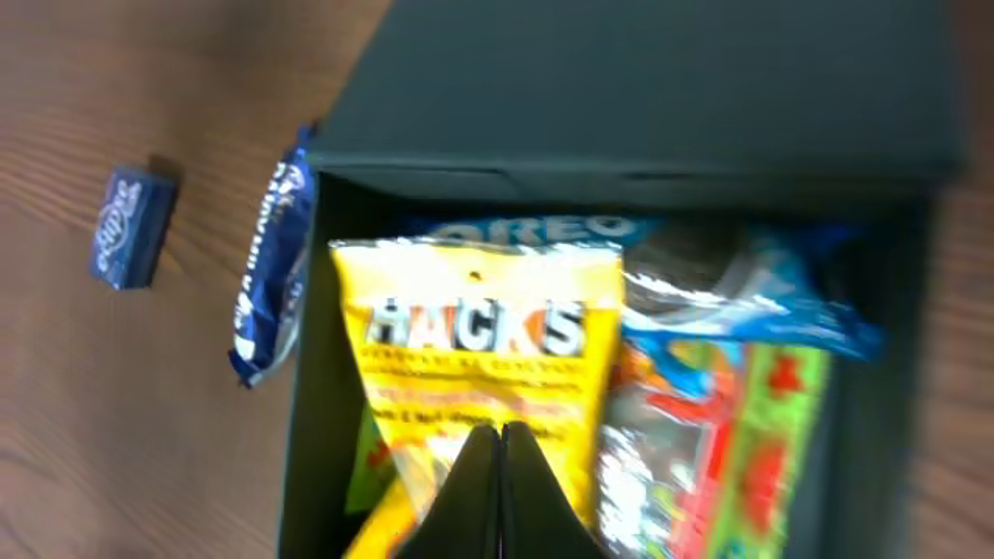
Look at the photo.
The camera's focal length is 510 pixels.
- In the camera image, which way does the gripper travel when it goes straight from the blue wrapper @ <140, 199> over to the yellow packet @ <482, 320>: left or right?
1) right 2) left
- 1
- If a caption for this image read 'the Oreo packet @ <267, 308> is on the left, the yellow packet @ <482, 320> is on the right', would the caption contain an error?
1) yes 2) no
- 2
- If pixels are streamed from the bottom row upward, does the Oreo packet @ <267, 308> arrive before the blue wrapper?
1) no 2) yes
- 2
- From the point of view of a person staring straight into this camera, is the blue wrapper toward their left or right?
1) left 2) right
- 2
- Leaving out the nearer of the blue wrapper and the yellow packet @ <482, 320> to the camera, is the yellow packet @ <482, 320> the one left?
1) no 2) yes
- 1
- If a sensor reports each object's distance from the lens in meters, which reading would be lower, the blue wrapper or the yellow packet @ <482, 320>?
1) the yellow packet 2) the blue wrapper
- 1
